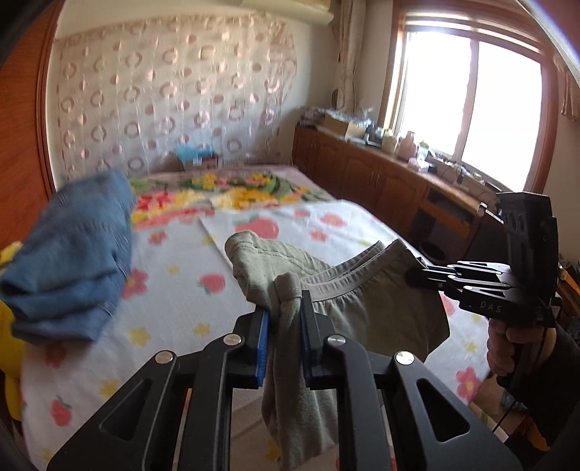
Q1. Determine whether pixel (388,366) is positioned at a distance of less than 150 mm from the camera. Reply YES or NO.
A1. YES

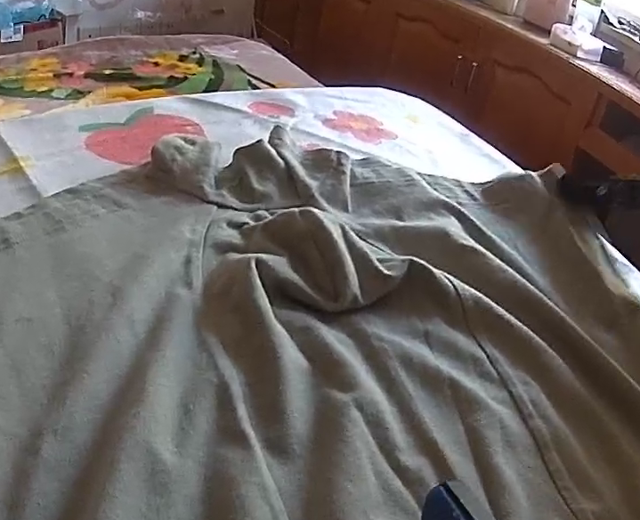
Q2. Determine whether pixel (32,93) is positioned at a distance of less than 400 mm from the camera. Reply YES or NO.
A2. NO

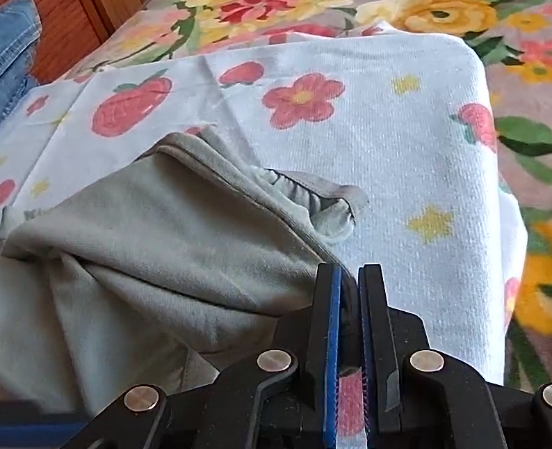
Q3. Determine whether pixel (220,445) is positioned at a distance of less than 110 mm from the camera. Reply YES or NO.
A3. YES

